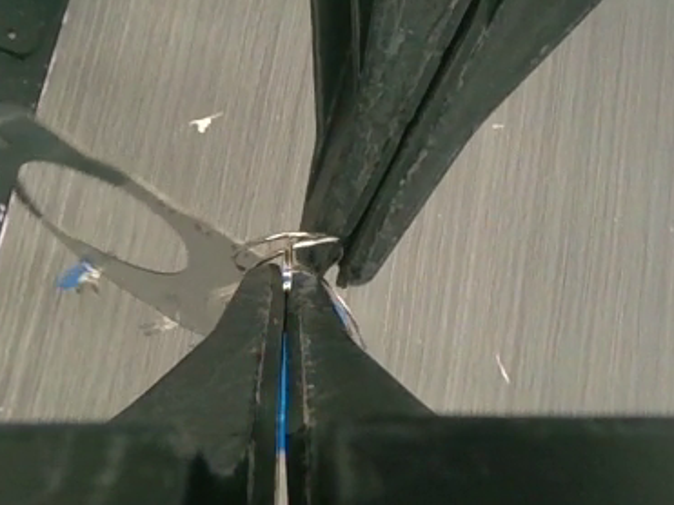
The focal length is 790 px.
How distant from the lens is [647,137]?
709 millimetres

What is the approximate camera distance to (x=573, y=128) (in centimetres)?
66.3

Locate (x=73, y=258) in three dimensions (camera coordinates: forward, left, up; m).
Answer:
(0.450, 0.153, -0.003)

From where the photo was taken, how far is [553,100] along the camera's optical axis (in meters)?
0.651

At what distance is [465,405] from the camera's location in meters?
0.590

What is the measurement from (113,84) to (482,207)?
29.2cm

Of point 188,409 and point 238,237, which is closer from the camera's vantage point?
point 188,409

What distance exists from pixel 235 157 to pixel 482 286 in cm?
21.9

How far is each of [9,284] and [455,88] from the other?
364 mm

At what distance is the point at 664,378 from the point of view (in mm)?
701

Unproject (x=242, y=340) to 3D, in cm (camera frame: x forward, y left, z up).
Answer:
(10.6, 1.3, -1.2)

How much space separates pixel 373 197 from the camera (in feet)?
0.487

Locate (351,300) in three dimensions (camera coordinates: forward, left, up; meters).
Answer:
(0.545, -0.009, -0.032)

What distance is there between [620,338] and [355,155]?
1.937 feet

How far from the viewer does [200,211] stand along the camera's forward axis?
1.611ft

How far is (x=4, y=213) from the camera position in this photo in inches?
17.02

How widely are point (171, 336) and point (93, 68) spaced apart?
6.66 inches

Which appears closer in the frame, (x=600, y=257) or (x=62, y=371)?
(x=62, y=371)

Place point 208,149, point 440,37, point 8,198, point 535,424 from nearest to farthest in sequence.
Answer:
point 535,424 < point 440,37 < point 8,198 < point 208,149

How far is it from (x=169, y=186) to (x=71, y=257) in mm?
74

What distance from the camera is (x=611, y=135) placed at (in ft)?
2.247

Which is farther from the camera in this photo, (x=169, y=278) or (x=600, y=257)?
(x=600, y=257)

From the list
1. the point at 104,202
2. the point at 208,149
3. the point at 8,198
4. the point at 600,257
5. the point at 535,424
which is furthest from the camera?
the point at 600,257
